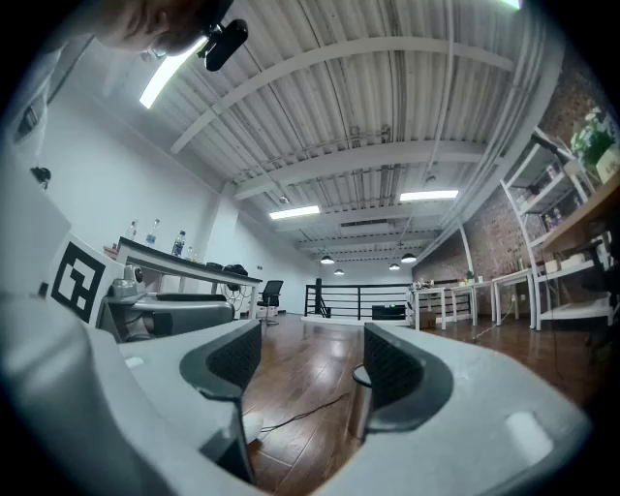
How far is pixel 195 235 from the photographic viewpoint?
230.0 cm

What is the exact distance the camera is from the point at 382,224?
3.854 meters

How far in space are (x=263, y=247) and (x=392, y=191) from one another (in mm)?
3739

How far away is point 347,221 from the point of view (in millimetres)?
3842

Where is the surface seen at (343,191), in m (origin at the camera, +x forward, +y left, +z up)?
(3.185, -0.728, 1.345)

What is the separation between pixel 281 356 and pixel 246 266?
2722 mm

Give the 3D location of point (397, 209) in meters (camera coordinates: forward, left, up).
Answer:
(3.428, -2.249, 1.046)

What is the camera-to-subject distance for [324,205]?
12.352 feet

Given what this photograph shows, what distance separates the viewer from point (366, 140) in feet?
6.492

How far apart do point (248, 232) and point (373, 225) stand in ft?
11.321

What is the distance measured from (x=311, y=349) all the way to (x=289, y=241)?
4370mm

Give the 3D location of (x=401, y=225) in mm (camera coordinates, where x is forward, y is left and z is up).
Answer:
(4172, -2849, 774)

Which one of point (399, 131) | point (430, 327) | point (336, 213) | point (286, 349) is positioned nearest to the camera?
point (286, 349)

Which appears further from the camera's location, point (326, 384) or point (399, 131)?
point (399, 131)

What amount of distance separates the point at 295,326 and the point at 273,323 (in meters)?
0.491

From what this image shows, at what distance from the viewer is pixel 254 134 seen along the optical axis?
74.91 inches

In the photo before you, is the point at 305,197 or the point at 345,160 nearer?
the point at 345,160

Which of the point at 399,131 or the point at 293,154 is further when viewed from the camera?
the point at 293,154

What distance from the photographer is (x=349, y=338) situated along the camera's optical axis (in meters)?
1.989

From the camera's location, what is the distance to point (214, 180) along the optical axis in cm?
260.9

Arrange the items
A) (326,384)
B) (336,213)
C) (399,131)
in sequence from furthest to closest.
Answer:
(336,213) > (399,131) > (326,384)

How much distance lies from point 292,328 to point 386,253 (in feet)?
17.343

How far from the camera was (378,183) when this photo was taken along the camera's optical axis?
284.4cm
